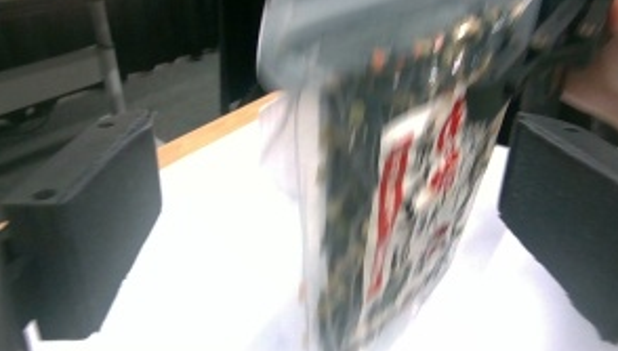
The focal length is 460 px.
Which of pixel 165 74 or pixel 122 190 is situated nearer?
pixel 122 190

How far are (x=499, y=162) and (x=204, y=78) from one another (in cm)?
210.0

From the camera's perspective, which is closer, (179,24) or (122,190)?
(122,190)

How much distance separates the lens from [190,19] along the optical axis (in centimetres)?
258.2

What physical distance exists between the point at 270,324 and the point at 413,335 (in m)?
0.117

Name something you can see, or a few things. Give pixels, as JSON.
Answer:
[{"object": "bag", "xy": [392, 160]}]

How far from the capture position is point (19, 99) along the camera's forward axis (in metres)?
1.598

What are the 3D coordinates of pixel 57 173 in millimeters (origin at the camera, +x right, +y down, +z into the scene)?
(-43, 0, 77)

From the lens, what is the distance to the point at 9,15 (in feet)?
3.249

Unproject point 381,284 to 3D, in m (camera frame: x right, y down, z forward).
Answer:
(0.034, 0.051, 0.218)

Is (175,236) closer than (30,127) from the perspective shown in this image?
Yes

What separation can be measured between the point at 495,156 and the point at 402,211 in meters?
0.465

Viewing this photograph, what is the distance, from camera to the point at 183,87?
2364 mm

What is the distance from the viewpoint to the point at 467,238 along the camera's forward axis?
0.480 metres

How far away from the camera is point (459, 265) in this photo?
44.7 centimetres

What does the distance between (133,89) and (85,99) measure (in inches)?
9.33

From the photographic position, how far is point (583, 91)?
29.5cm

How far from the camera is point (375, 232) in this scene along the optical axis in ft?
0.627
